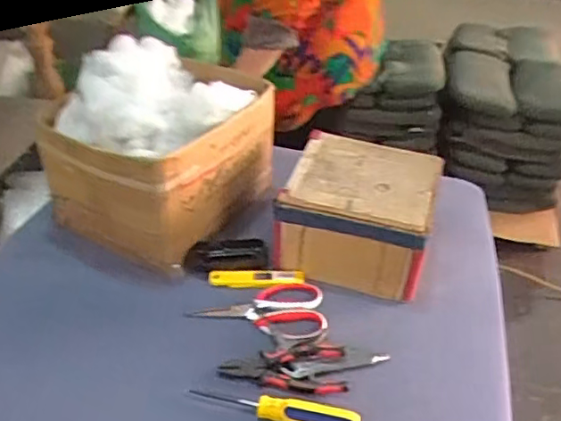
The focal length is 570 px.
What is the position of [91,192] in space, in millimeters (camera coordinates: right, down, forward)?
(-275, -27, 831)

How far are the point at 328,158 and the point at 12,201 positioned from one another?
1.316 m

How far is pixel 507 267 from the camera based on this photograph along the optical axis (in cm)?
197.0

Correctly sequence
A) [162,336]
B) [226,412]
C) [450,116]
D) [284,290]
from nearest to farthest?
1. [226,412]
2. [162,336]
3. [284,290]
4. [450,116]

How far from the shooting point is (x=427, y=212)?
0.789 m

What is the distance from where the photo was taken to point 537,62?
7.414ft

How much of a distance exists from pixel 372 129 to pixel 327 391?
1.420 metres

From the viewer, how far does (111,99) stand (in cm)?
84.3

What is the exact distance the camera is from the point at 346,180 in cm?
83.6

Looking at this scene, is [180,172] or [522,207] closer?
[180,172]

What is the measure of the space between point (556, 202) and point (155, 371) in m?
1.780

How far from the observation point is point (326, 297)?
0.811m

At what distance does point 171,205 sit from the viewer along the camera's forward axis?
0.782m

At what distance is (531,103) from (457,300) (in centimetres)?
161.7

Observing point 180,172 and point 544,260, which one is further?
point 544,260

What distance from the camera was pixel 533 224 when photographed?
2031 mm

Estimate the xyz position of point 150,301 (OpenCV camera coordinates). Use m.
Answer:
(-0.176, 0.123, 0.773)

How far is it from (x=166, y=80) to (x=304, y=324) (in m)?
0.429

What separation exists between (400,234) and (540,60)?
6.110 feet

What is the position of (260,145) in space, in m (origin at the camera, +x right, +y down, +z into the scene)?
(-0.033, -0.108, 0.956)

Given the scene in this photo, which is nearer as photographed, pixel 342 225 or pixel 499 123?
pixel 342 225

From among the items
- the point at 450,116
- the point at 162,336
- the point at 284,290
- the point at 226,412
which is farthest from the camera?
the point at 450,116

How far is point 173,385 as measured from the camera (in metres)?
0.677
